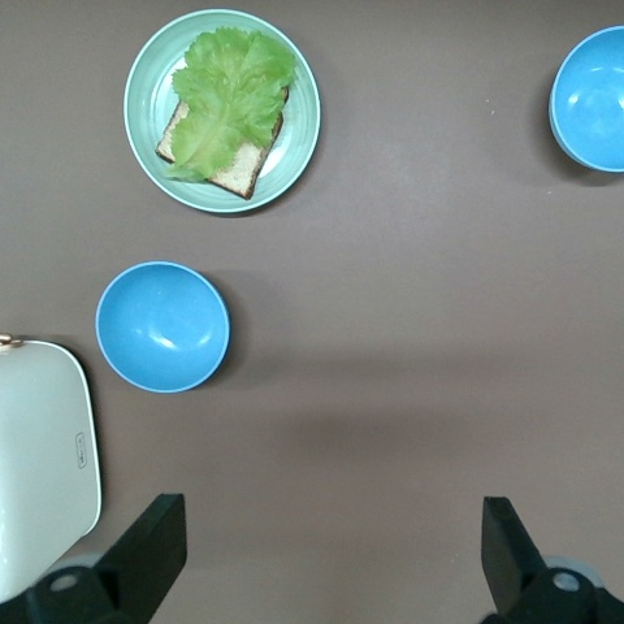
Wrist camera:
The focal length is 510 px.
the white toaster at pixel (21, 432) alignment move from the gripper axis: left 0.303 m, down 0.066 m
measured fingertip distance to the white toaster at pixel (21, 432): 0.419 m
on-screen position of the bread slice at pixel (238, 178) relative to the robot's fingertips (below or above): above
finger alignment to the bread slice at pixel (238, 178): left 0.124 m, up 0.174 m
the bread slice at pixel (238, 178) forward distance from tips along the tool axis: 0.371 m
